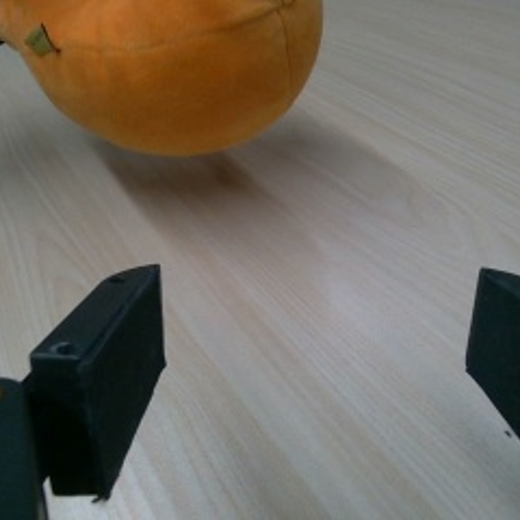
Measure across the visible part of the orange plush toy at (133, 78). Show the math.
True size ≈ 12.2 cm
Edge pixels: (37, 78), (306, 78)
Apparent size = 306 - 37 = 269 px
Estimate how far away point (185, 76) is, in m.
0.191
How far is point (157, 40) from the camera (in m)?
0.182
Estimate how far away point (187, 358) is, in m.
0.200
